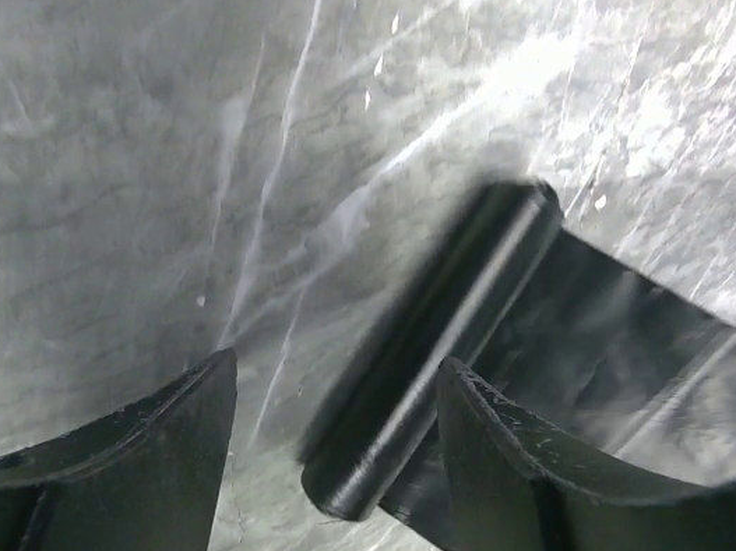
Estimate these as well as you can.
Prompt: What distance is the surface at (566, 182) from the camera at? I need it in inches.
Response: 8.1 in

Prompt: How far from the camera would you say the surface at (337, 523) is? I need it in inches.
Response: 8.7 in

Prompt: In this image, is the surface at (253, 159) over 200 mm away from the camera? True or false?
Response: false

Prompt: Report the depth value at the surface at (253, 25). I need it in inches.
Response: 4.7 in

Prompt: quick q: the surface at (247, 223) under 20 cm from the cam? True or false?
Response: true

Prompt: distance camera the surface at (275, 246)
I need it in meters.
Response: 0.147 m

